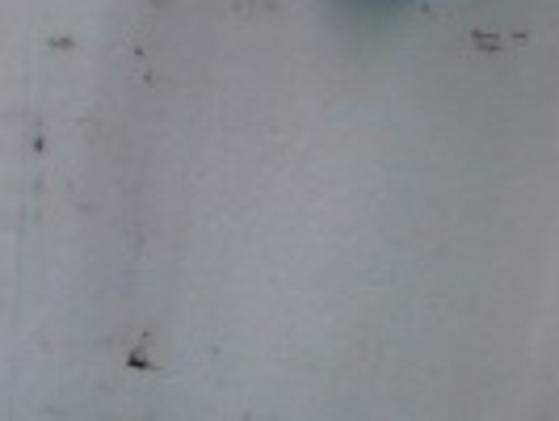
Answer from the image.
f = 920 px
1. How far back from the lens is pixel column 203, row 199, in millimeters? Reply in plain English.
Maybe 282 millimeters.
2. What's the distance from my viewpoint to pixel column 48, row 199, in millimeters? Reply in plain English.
I'd say 277 millimeters.
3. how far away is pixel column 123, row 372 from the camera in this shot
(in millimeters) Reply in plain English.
That's 290 millimeters.
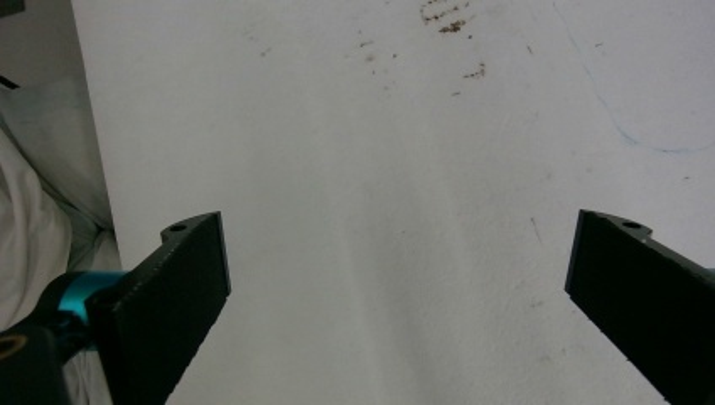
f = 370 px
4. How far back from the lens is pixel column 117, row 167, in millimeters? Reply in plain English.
Maybe 234 millimeters.
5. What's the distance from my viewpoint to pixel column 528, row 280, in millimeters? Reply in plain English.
I'd say 197 millimeters.
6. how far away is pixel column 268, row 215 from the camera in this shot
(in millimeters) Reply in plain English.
That's 218 millimeters.
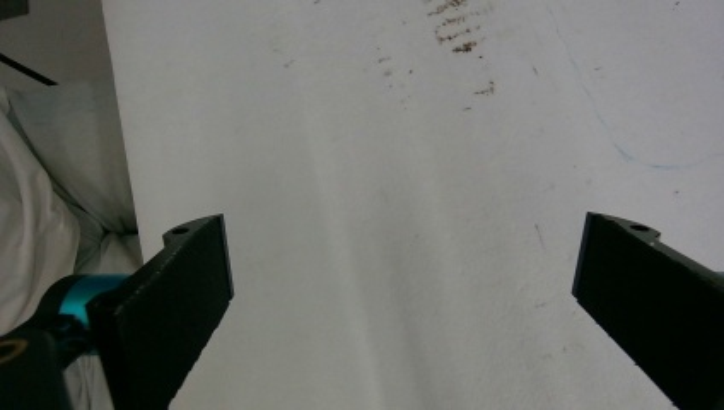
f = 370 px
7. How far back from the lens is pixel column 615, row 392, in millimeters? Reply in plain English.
Maybe 200 millimeters.
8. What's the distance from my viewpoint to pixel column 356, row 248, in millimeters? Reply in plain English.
I'd say 225 millimeters.
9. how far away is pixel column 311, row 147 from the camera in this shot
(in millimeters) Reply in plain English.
That's 240 millimeters.
